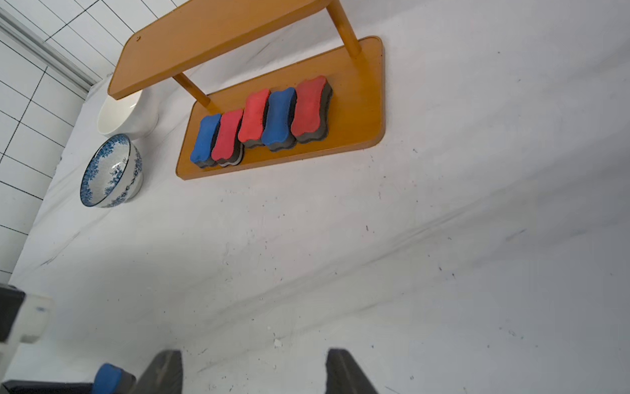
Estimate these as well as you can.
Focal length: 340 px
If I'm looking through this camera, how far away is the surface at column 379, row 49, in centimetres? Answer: 39.1 cm
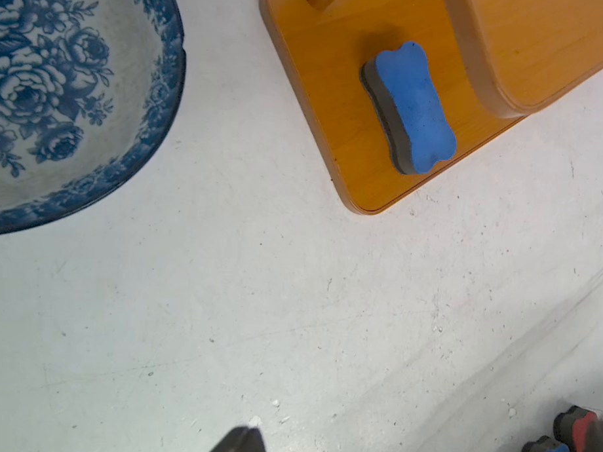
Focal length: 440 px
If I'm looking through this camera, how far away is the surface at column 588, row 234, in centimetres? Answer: 36.0 cm
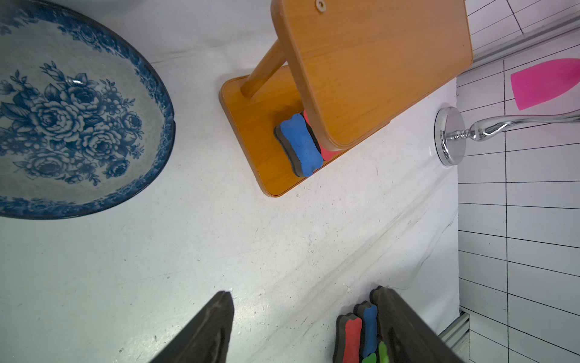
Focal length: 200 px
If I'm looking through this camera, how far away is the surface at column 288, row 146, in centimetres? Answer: 24.7 cm
